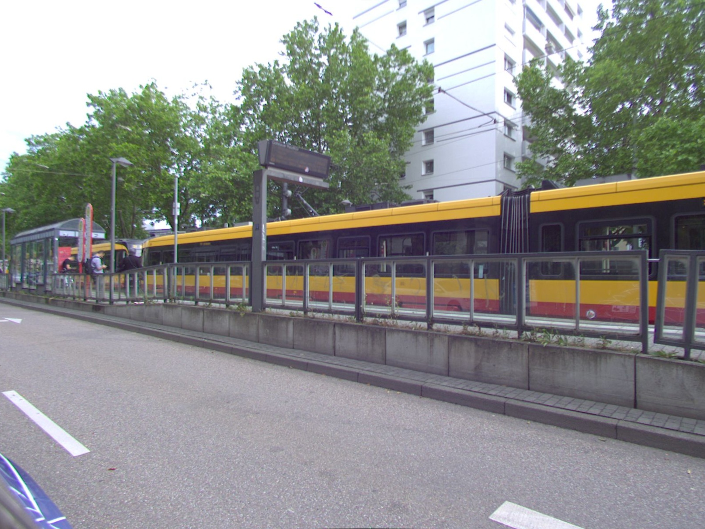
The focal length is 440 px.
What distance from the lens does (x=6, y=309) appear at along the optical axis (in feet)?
61.9

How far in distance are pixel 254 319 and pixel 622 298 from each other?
24.8 ft

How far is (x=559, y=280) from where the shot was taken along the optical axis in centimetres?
999

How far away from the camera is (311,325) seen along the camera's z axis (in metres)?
7.00

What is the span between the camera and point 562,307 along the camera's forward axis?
9926 mm

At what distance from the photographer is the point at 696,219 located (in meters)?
8.92

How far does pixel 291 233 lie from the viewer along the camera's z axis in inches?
663

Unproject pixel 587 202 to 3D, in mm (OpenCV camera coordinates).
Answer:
(5271, -1349, 9656)

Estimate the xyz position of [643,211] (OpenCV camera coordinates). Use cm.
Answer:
(606, -107, 891)

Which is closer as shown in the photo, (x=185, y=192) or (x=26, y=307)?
(x=26, y=307)

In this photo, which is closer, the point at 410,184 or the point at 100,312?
the point at 100,312

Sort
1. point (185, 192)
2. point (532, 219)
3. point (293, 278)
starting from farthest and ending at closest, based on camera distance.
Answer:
point (185, 192) > point (293, 278) > point (532, 219)

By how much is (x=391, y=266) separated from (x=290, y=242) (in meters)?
11.0

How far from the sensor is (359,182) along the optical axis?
102ft

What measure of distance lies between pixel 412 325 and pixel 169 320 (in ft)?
22.4

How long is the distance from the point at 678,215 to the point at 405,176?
34.4 m

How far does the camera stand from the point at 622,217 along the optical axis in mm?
9161

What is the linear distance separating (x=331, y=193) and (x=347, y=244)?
56.1 ft

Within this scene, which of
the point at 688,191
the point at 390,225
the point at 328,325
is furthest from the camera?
the point at 390,225

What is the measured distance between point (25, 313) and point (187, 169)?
79.5 feet

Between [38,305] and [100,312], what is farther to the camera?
[38,305]

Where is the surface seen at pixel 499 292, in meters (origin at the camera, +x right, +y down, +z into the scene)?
(3.73, 0.69, 10.98)

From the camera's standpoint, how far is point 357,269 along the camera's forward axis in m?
6.51
